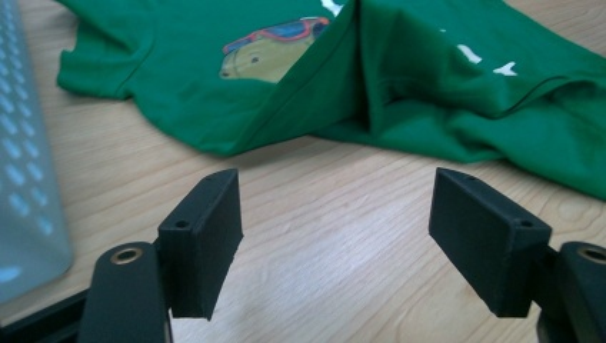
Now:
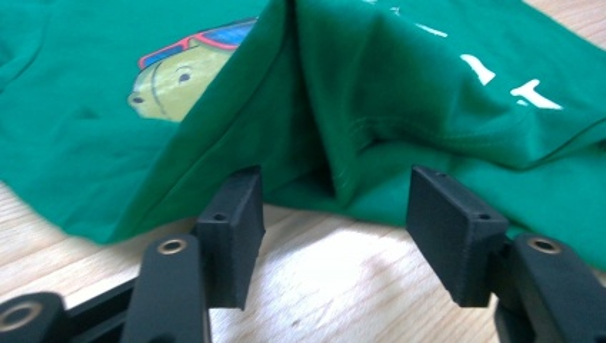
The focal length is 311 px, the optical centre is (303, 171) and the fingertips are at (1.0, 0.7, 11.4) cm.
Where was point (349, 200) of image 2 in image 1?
[378, 134]
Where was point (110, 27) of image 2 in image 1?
[197, 26]
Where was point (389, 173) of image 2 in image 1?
[403, 119]
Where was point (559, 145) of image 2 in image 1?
[520, 99]
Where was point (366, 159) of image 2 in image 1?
[389, 110]
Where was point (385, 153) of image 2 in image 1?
[400, 106]
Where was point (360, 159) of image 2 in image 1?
[385, 109]
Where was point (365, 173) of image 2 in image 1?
[387, 117]
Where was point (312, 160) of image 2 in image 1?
[352, 108]
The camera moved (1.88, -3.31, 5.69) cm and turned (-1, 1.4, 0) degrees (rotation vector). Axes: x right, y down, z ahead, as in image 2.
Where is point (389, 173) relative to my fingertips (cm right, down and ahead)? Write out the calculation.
In image 1: (403, 119)
Lens distortion: small
Without the rotation = (403, 119) rotated by (1, -1.4, 0) degrees = (395, 114)
Disparity in y = 114 − 173 = -59 px
Pixels from centre = 114 − 171 = -57 px
Depth = (focal length × move down − pixels from centre × move ahead) / disparity = (311 × (-3.31) − (-57) × 5.69) / (-59) = (-1029.41 − (-324.33)) / (-59) = -705.08 / (-59) = 12.0 cm
Right of the camera = (x − centre x) × depth / focal length = (389 − 303) × 12.0 / 311 = 3.3 cm
Down from the camera = (y − centre y) × depth / focal length = (173 − 171) × 12.0 / 311 = 0.1 cm
From the fingertips = (right, down, depth) − fingertips = (3.3, 0.1, 12.0) − (1.0, 0.7, 11.4) = (2.3, -0.6, 0.6) cm
Is that point where the fingertips would close? maybe
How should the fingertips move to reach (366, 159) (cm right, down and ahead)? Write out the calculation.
In image 1: (389, 110)
Lens distortion: small
Without the rotation = (389, 110) rotated by (1, -1.4, 0) degrees = (381, 105)
Disparity in y = 105 − 159 = -54 px
Pixels from centre = 105 − 171 = -66 px
Depth = (focal length × move down − pixels from centre × move ahead) / disparity = (311 × (-3.31) − (-66) × 5.69) / (-54) = (-1029.41 − (-375.54)) / (-54) = -653.87 / (-54) = 12.1 cm
Right of the camera = (x − centre x) × depth / focal length = (366 − 303) × 12.1 / 311 = 2.5 cm
Down from the camera = (y − centre y) × depth / focal length = (159 − 171) × 12.1 / 311 = -0.5 cm
From the fingertips = (right, down, depth) − fingertips = (2.5, -0.5, 12.1) − (1.0, 0.7, 11.4) = (1.5, -1.2, 0.7) cm
Is that point where the fingertips would close? maybe
